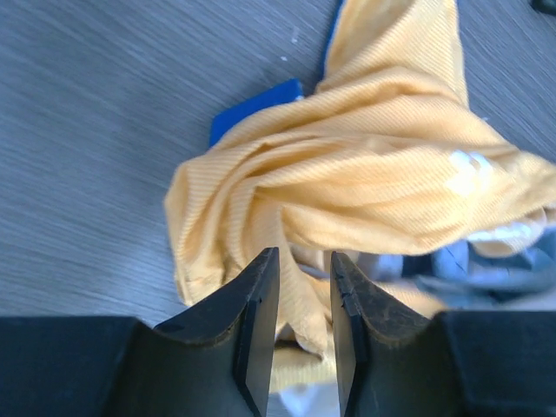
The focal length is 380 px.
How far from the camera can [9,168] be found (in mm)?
221

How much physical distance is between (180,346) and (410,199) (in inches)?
8.19

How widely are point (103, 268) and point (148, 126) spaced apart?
0.095 m

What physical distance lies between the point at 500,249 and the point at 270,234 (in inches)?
7.73

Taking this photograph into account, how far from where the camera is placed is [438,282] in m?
0.288

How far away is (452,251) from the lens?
0.931 feet

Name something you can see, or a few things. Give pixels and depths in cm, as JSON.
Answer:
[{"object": "yellow cloth", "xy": [375, 174], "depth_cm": 22.2}]

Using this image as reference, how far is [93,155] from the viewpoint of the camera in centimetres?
23.3

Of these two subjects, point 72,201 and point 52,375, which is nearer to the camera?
point 52,375

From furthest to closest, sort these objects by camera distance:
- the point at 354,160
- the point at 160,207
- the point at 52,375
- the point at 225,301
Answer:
the point at 160,207, the point at 354,160, the point at 225,301, the point at 52,375

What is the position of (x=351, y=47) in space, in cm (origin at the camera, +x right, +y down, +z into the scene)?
(5.1, -11.2, 25.7)

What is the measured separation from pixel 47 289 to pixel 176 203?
0.325 feet

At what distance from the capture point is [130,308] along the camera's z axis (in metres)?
0.261

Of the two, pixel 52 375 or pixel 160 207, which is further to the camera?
pixel 160 207

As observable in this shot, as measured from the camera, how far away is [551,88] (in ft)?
1.125

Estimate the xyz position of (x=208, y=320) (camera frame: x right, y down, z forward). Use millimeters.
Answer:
(-14, 23, 78)

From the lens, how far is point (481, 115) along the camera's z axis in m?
0.320

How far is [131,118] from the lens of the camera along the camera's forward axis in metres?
0.235
